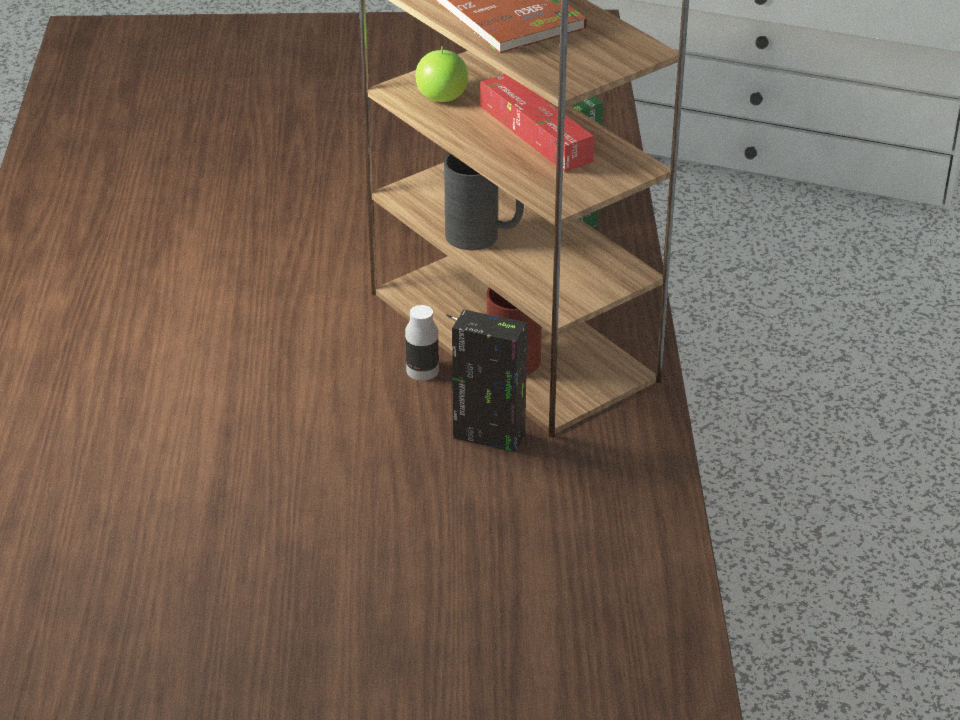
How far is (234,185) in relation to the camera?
9.468 feet

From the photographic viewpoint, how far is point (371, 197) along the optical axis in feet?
8.40

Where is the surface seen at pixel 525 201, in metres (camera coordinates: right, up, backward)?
(0.054, 0.188, -2.260)

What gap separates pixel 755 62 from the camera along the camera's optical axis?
398.3 cm

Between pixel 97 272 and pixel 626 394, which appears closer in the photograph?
pixel 626 394

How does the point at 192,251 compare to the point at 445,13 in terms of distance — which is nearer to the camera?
the point at 445,13

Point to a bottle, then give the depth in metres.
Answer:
(422, 344), 2.473 metres

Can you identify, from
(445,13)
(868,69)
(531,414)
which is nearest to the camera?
(445,13)

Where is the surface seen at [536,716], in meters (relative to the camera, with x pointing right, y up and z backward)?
(0.061, -0.384, -2.049)

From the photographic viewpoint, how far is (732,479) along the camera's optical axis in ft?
11.03

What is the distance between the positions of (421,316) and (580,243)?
227 mm

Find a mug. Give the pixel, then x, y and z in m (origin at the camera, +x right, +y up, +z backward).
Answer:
(472, 207), at (-0.010, 0.194, -2.412)

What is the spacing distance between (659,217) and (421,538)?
1.88 m

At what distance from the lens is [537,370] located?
2512 mm

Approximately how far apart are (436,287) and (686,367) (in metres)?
1.06

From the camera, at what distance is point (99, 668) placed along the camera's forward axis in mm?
2104

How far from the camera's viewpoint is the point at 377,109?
306.5 centimetres

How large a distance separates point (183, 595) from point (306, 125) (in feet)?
3.46

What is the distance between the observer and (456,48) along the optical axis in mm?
3226
